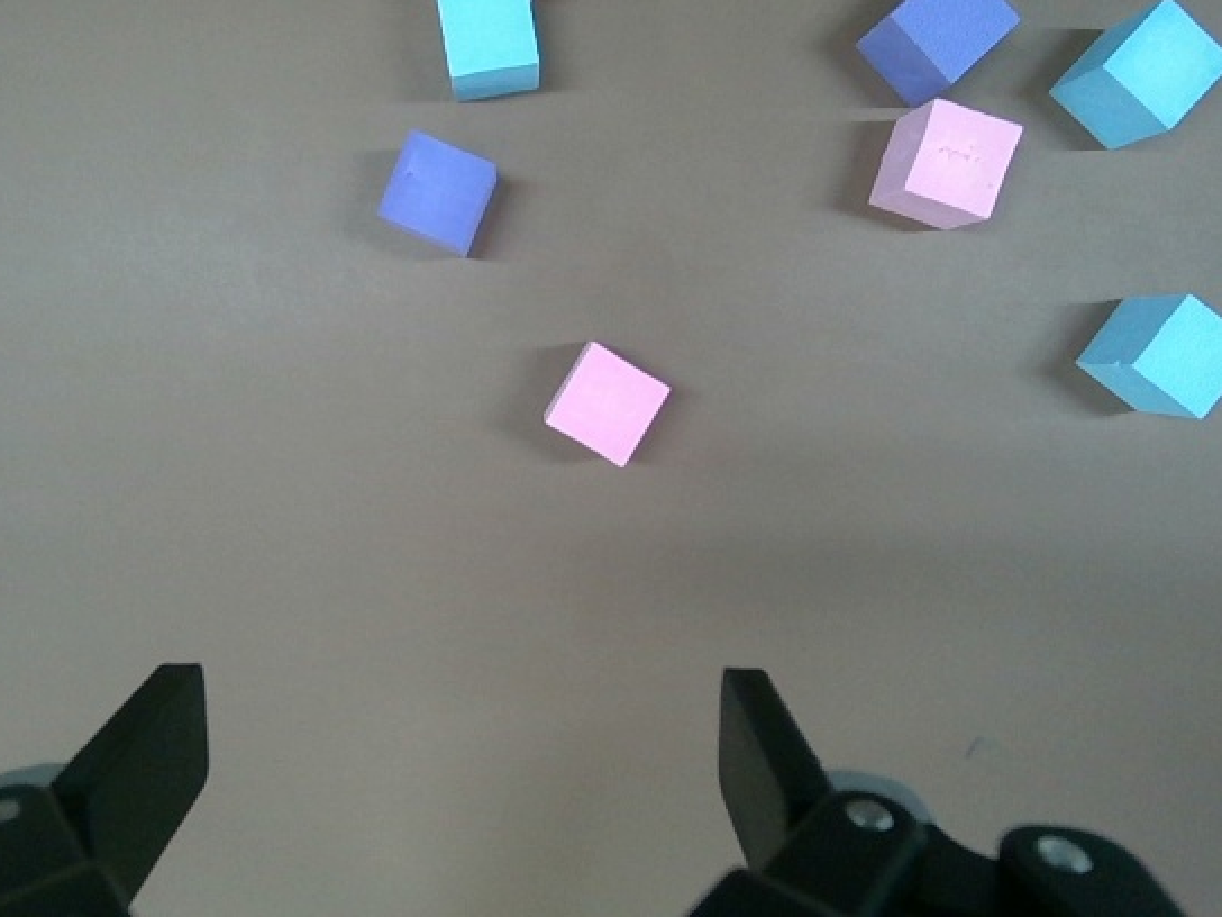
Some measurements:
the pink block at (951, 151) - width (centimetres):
7.7
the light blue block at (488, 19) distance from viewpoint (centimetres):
55.7
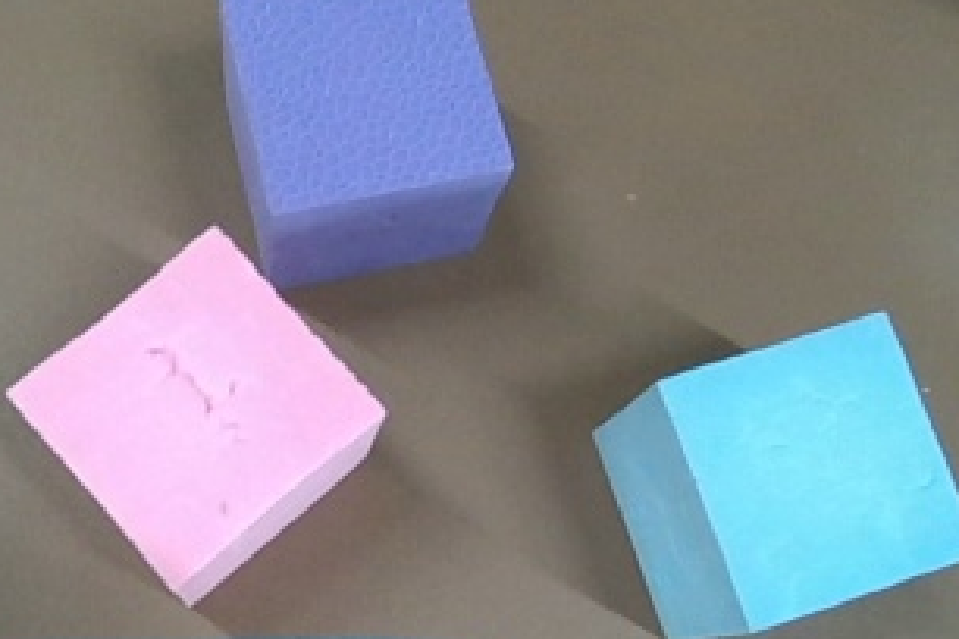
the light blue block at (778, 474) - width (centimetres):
7.8
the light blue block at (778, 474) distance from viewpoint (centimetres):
27.8
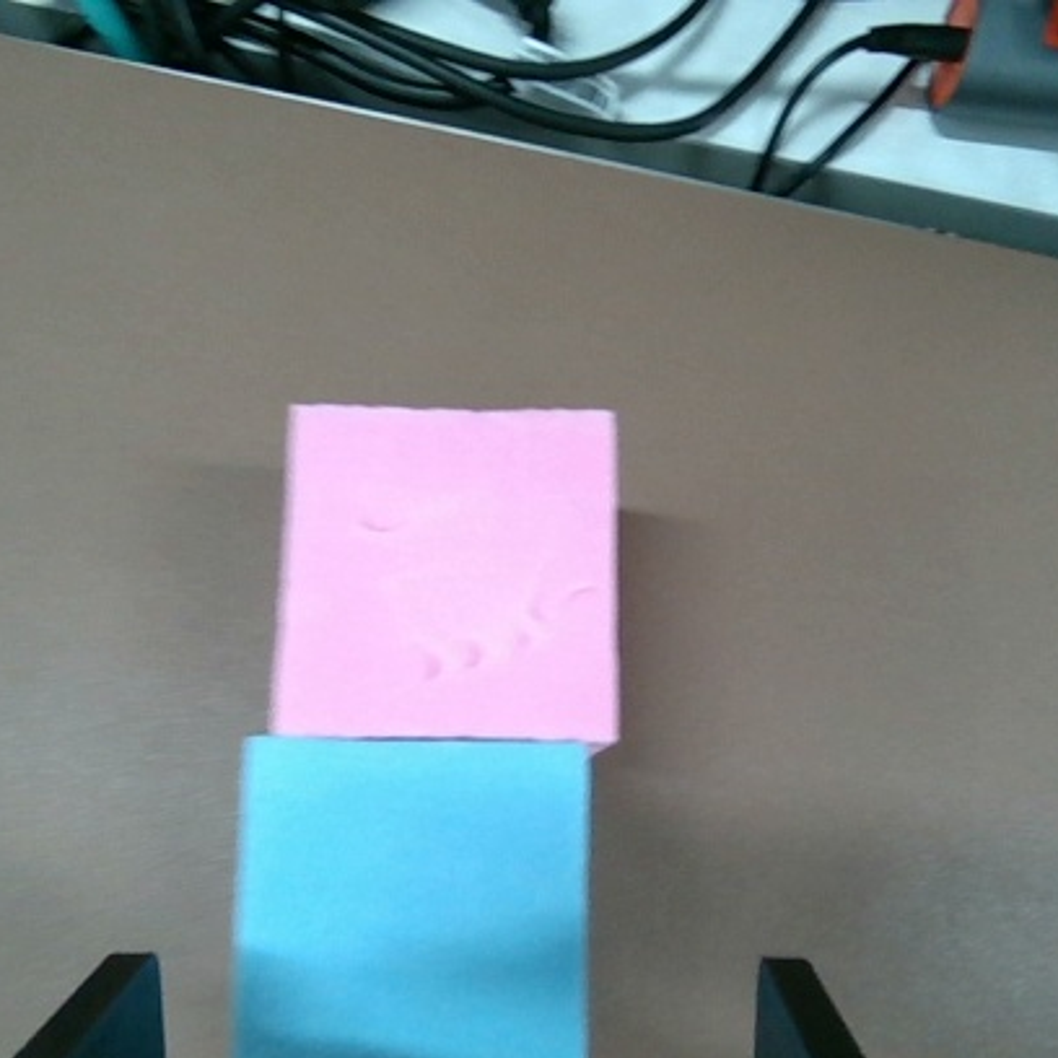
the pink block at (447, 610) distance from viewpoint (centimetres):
18.3
